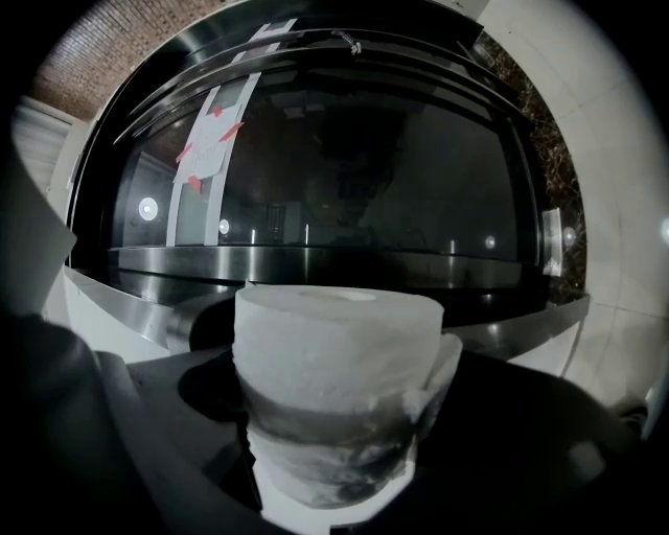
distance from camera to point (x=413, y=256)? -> 35.0 cm
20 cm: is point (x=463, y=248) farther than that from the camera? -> yes
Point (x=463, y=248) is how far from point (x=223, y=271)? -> 64.1 cm
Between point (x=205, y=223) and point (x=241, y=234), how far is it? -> 14.3 cm
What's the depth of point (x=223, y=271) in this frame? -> 36.2 cm
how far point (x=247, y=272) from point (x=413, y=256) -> 40.4 cm
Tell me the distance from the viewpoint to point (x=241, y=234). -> 37.2 cm
